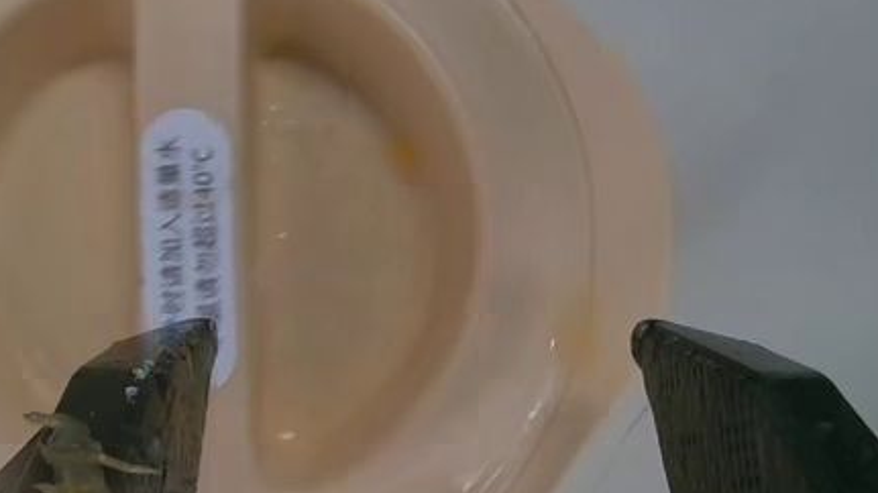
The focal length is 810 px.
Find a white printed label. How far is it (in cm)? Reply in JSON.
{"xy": [188, 170], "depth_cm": 11.3}
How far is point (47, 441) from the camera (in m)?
0.068
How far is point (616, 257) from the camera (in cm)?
12.3
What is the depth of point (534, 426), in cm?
11.3
